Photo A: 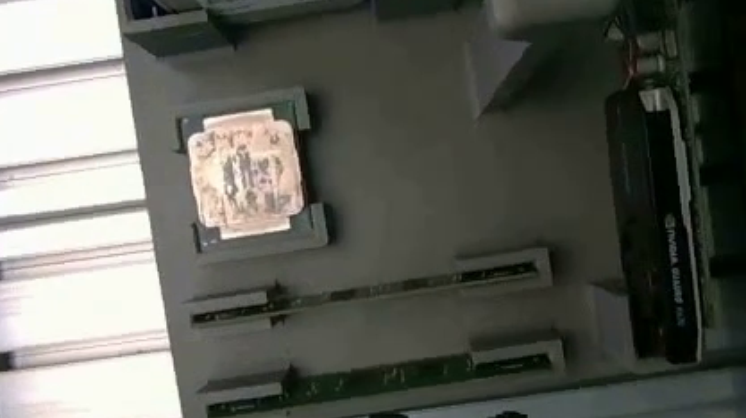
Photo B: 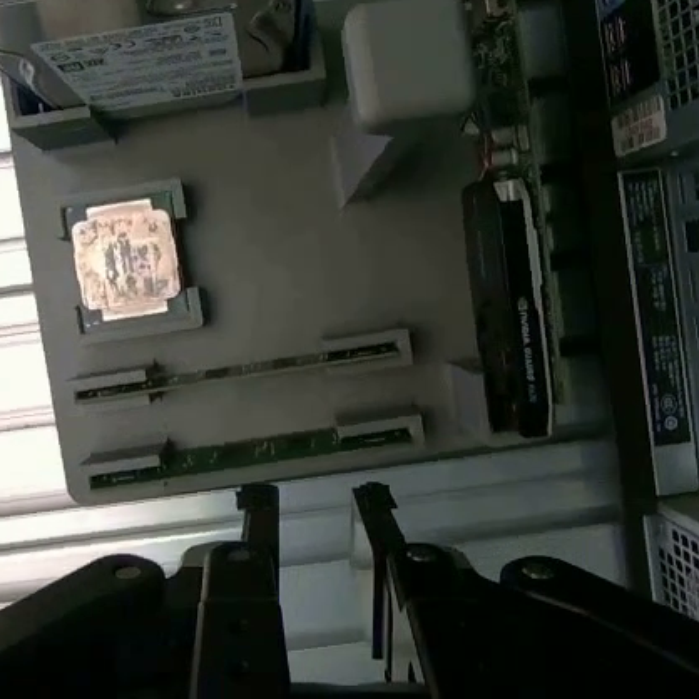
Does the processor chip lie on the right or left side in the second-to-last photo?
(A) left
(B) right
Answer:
A
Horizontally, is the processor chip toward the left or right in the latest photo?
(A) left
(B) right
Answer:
A
